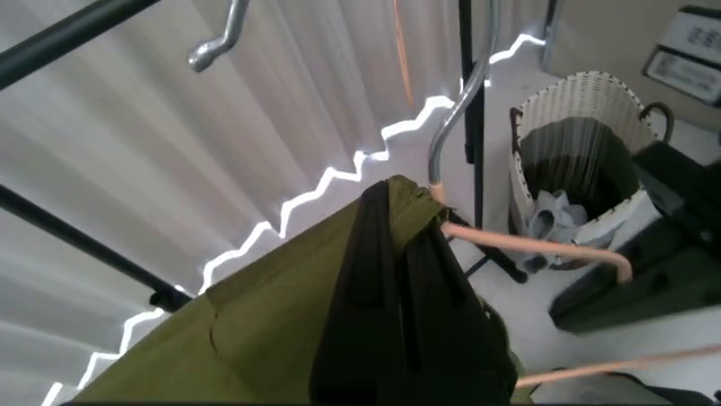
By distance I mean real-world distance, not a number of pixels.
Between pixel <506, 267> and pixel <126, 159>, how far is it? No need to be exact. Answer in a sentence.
Measured point to point, pixel <126, 159> and pixel <506, 267> are 1.2 meters apart.
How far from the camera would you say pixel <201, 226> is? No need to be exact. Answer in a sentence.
The depth of pixel <201, 226> is 1.4 meters.
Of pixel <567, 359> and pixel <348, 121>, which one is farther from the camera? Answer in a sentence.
Between pixel <348, 121> and pixel <567, 359>, the greater distance from the camera belongs to pixel <348, 121>.
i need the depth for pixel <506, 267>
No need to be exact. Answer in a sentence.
The estimated depth of pixel <506, 267> from the camera is 1.2 meters.
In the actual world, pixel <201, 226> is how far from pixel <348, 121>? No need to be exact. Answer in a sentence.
The estimated distance from pixel <348, 121> to pixel <201, 226> is 0.7 meters.
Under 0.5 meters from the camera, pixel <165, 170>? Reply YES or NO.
NO.
